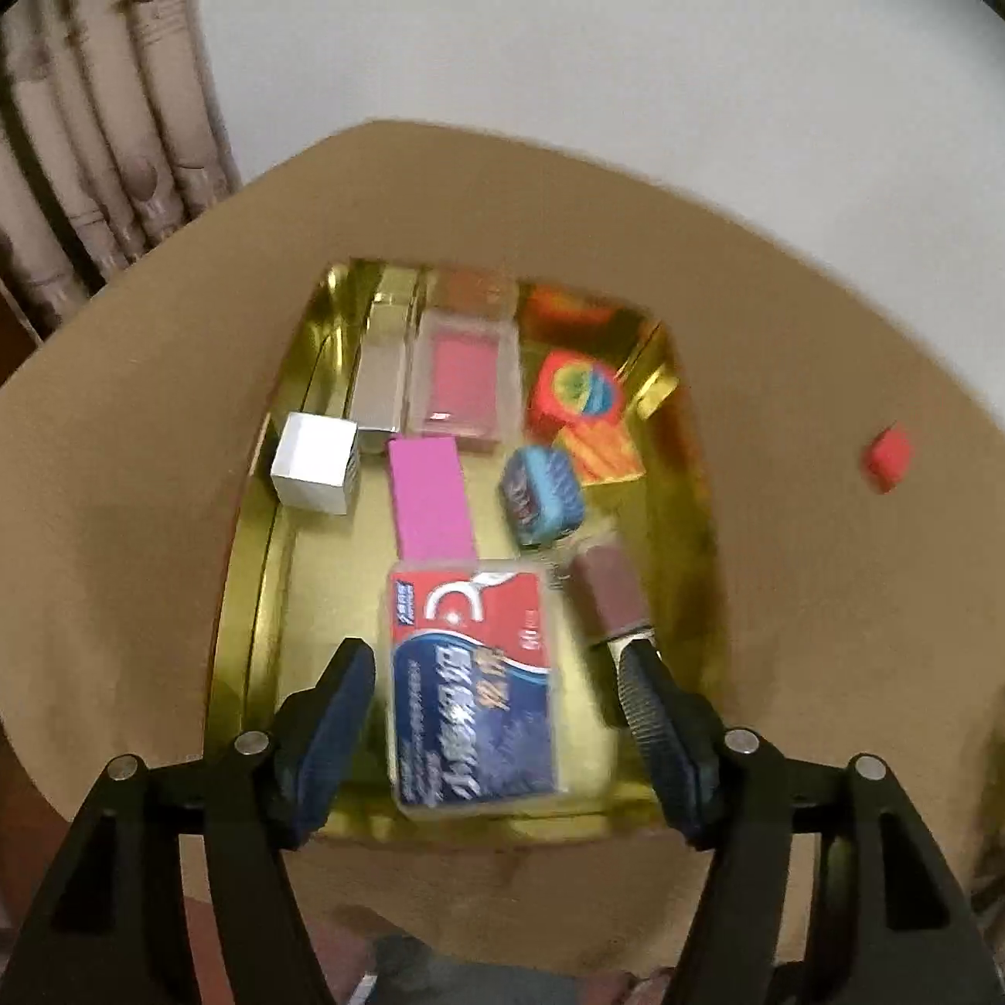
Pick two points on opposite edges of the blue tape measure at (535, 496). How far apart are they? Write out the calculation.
Physical span ≈ 3.4 cm
Endpoints: (502, 508), (579, 482)
Apparent span = √((579 − 502)² + (508 − 482)²) = 81 px
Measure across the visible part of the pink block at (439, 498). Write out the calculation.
Physical span ≈ 2.9 cm
Endpoints: (392, 504), (466, 495)
Apparent span = √((466 − 392)² + (504 − 495)²) = 75 px
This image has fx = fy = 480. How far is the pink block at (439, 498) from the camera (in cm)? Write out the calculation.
Depth = focal length × physical span / apparent span = 480 × 2.9 / 75 = 18.6 cm
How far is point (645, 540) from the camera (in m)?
0.206
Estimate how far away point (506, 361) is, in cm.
21.5
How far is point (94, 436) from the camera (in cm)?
18.3
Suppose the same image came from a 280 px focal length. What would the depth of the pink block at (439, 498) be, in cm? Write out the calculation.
Depth = focal length × physical span / apparent span = 280 × 2.9 / 75 = 10.8 cm
